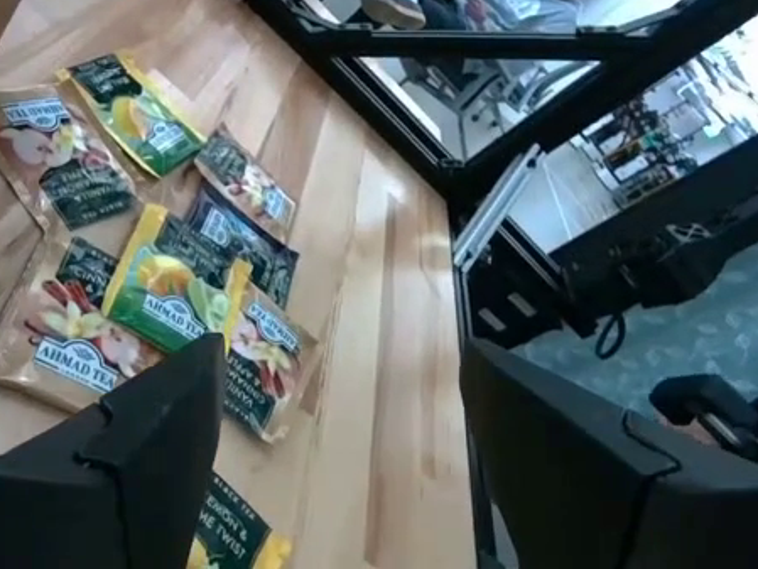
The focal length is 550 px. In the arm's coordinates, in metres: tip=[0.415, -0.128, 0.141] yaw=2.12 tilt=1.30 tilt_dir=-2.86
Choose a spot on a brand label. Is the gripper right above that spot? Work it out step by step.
Brand label: at (71, 357)
Going straight down, the gripper lands at: (50, 551)
Error right in the picture ≈ -0.020 m (as if seen from straight overhead; perspective puts the point's pixel right of the landing spot)
Error up in the picture ≈ 0.064 m
Picture right, in the arm's axes = (cos(yaw), sin(yaw)) = (cos(2.12), sin(2.12)) = (-0.522, 0.853)
Picture up, in the arm's axes = (-sin(yaw), cos(yaw)) = (-0.853, -0.522)
Move = error right × picture right + error up × picture up = -0.020 × (-0.522, 0.853) + 0.064 × (-0.853, -0.522) = (-0.044, -0.050) m
Target = tip + move = (0.415, -0.128) + (-0.044, -0.050) = (0.371, -0.178) m
Length of the move = √((-0.044)² + (-0.050)²) = 0.067 m
Lined up (within 0.02 m)? 0.067 ≥ 0.02, so no
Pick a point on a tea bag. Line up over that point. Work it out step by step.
Tea bag: at (221, 223)
Going straight down, the gripper lands at: (50, 551)
Error right in the picture ≈ 0.027 m
Error up in the picture ≈ 0.180 m
Picture right, in the arm's axes = (cos(yaw), sin(yaw)) = (cos(2.12), sin(2.12)) = (-0.522, 0.853)
Picture up, in the arm's axes = (-sin(yaw), cos(yaw)) = (-0.853, -0.522)
Move = error right × picture right + error up × picture up = 0.027 × (-0.522, 0.853) + 0.180 × (-0.853, -0.522) = (-0.168, -0.071) m
Target = tip + move = (0.415, -0.128) + (-0.168, -0.071) = (0.247, -0.199) m
Length of the move = √((-0.168)² + (-0.071)²) = 0.182 m
Lined up before moving (within 0.02 m)? 0.182 ≥ 0.02, so no
